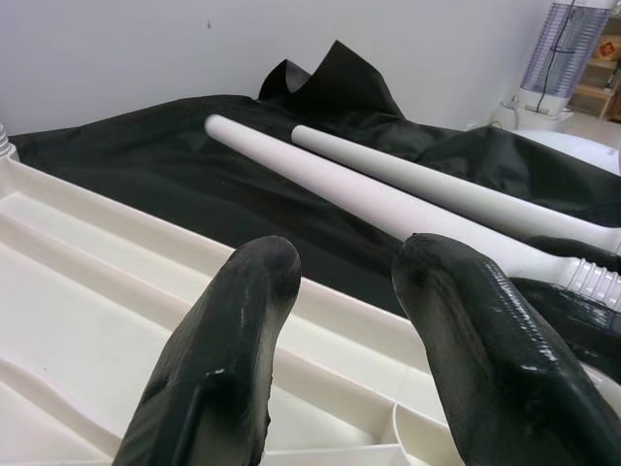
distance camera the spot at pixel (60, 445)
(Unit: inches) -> 7.7 in
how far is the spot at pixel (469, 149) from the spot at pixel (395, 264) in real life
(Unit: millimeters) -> 508 mm
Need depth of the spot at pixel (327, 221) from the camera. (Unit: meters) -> 0.399 m
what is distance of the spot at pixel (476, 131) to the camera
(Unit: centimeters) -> 56.0 cm
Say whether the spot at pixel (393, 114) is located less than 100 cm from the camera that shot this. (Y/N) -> Y
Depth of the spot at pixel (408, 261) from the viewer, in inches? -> 3.6 in
